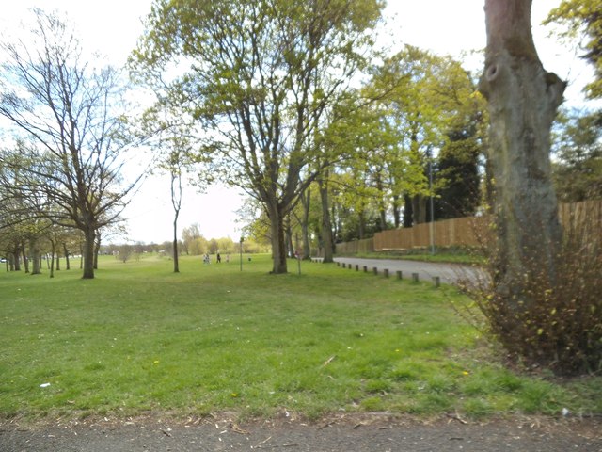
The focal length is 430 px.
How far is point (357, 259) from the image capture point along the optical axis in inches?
1581

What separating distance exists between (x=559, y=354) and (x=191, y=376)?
4.10 meters

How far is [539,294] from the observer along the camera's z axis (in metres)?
4.46

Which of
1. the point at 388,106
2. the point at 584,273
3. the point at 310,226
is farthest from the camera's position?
the point at 310,226

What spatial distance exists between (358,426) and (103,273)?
3801 centimetres

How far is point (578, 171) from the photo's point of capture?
18.2 metres

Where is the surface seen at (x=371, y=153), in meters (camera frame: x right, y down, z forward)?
(3.29, -3.38, 19.97)

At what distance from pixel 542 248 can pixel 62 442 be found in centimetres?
518

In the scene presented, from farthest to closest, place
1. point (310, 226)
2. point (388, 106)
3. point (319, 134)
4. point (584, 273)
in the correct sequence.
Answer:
point (310, 226) → point (388, 106) → point (319, 134) → point (584, 273)

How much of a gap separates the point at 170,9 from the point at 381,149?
1086 cm

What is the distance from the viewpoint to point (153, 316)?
10.4 m

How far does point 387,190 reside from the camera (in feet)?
78.9

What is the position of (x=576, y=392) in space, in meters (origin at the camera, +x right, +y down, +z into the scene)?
(2.63, 1.59, 4.06)

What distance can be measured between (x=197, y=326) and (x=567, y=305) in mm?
6611

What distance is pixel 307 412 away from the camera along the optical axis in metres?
3.91

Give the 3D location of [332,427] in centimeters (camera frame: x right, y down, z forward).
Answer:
(27, 173, 367)

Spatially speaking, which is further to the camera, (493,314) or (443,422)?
(493,314)

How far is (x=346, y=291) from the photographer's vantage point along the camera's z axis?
47.3 ft

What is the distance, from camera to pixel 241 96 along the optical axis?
17.8 m

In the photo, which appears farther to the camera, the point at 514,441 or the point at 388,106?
the point at 388,106

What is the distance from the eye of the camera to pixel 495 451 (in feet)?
10.4

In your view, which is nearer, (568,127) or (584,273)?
(584,273)

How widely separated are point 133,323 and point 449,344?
6.85 m
